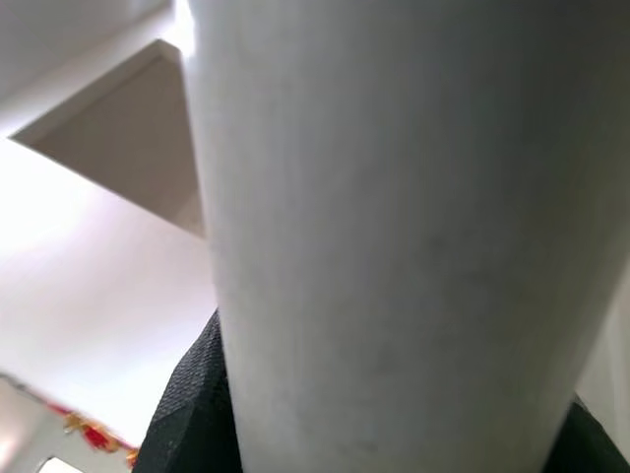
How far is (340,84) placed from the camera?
37mm

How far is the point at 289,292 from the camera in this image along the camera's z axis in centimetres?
4.5

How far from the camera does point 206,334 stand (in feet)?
0.226

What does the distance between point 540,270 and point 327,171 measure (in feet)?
0.089

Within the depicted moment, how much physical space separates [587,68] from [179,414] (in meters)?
0.063

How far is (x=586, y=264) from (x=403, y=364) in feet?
0.094

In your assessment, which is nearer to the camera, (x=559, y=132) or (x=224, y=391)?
(x=559, y=132)

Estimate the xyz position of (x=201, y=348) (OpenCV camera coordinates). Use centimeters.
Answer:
(-1.9, 1.9, 6.5)

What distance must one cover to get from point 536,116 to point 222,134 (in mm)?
31

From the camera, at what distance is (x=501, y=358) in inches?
1.92

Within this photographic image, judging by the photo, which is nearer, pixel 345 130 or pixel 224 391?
pixel 345 130

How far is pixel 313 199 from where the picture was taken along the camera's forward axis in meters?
0.041

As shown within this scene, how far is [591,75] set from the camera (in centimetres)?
3.5

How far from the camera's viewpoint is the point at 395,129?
0.122ft

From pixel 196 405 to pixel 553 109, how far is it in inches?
2.26

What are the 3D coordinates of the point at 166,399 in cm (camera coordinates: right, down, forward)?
(-2.3, 2.5, 6.0)

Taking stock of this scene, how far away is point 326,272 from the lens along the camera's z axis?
4.2cm

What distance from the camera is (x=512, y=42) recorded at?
0.111 ft

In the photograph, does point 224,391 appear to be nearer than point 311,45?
No

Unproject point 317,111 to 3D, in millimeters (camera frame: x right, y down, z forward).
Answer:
(0, -12, 38)
